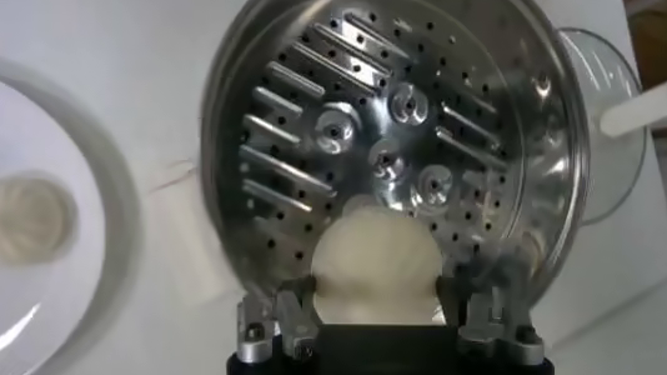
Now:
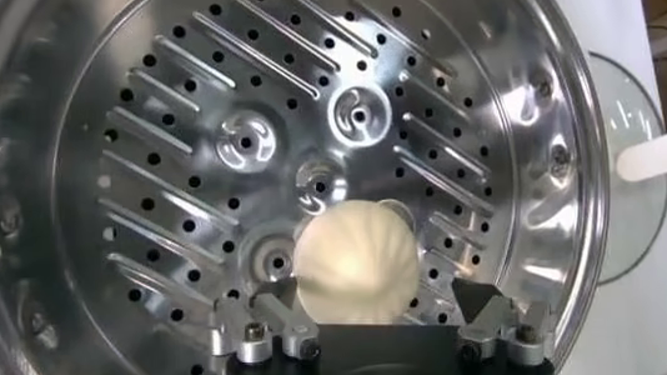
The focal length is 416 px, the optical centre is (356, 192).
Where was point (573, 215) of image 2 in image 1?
[566, 168]
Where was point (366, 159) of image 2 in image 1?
[416, 138]
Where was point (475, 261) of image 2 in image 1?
[497, 205]
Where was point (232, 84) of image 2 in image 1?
[322, 90]
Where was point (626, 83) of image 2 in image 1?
[607, 50]
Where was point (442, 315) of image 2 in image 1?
[476, 245]
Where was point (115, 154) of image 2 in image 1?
[249, 147]
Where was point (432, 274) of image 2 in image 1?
[467, 216]
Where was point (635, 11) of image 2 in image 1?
out of view
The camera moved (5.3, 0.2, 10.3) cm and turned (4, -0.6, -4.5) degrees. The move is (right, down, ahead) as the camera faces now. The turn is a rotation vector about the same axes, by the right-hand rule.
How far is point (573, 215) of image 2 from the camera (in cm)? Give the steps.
Same point in image 1: (566, 168)
Lens distortion: small
With the camera's turn undone = (566, 168) rotated by (-4, 0.6, 4.5) degrees = (572, 214)
Shift in x = 572 - 573 = -1 px, too small to triangulate
Depth by eye: about 24.5 cm
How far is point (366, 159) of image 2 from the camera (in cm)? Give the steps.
Same point in image 1: (416, 138)
Lens distortion: small
With the camera's turn undone = (416, 138) rotated by (-4, 0.6, 4.5) degrees = (423, 172)
Shift in x = 423 - 366 = 57 px
Pixels from centre = 423 - 356 = 67 px
Depth = (focal length * move right - pixels from centre * move ahead) / shift = (416 * 5.3 - 67 * 10.3) / 57 = (2204.8 - 690.1) / 57 = 1514.7 / 57 = 26.6 cm
